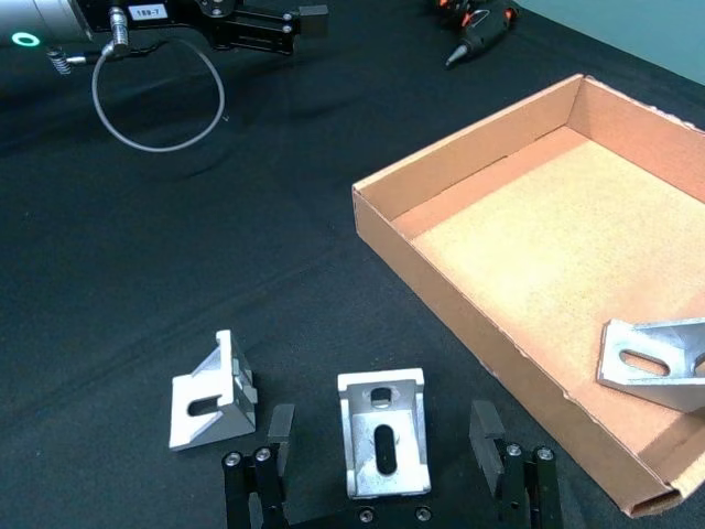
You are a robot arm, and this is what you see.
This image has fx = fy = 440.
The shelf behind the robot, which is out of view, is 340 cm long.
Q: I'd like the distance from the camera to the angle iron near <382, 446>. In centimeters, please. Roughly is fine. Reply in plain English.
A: About 19cm from the camera.
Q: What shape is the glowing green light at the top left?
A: The glowing green light is ring-shaped.
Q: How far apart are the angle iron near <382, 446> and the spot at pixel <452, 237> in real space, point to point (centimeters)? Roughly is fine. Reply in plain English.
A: Around 14cm, point to point.
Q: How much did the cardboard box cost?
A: I can't tell from the photo what the cardboard box cost.
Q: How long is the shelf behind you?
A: The shelf behind me is 340 cm long.
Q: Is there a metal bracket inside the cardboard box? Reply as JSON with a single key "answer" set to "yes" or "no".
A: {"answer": "yes"}
